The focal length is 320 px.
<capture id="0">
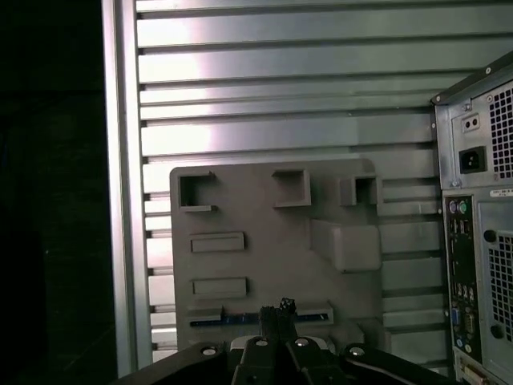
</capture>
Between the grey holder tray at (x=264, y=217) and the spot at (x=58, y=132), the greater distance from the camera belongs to the spot at (x=58, y=132).
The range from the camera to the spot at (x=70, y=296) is one hundred fifteen centimetres.
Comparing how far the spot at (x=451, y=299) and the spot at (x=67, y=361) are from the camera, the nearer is the spot at (x=451, y=299).
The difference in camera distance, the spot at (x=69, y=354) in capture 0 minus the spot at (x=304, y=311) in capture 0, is eighty-three centimetres.
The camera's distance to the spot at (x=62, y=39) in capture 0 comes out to one hundred sixteen centimetres.
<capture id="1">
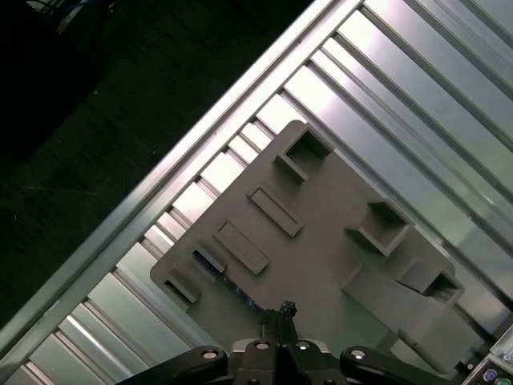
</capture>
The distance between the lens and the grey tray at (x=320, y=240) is thirty centimetres.
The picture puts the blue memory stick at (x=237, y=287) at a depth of twenty-nine centimetres.
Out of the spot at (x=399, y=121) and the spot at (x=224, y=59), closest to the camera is the spot at (x=399, y=121).
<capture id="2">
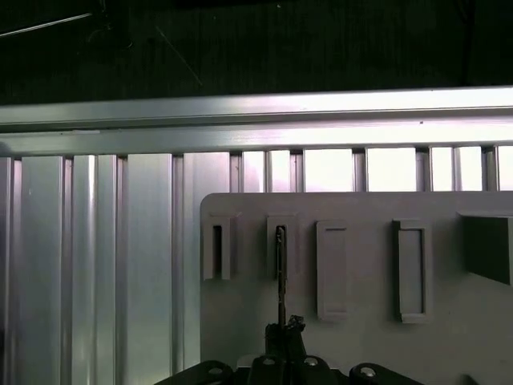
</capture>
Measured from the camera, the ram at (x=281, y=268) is seventeen centimetres away.
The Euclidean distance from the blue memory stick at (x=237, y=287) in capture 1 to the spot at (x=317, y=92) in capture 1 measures twenty centimetres.
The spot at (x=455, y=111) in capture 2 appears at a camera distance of twenty centimetres.
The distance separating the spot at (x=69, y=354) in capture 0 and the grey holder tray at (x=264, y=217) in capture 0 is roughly one hundred nineteen centimetres.
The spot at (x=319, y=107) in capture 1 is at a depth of thirty-one centimetres.
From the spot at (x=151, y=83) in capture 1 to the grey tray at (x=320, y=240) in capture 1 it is one hundred five centimetres.
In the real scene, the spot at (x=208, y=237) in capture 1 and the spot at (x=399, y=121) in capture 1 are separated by twenty-two centimetres, point to point.
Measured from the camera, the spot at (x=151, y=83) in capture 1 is one hundred fourteen centimetres away.
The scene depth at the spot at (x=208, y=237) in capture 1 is thirty centimetres.
